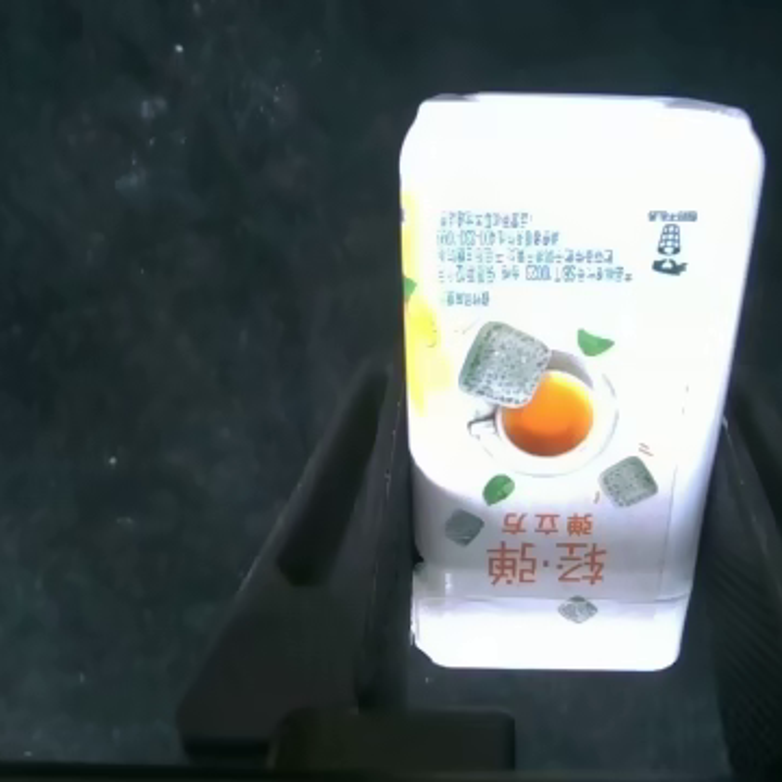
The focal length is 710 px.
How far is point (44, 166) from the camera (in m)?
0.108
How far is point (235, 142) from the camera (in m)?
0.105
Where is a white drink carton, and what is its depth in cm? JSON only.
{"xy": [581, 194], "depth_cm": 8.9}
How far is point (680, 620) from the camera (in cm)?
11.7
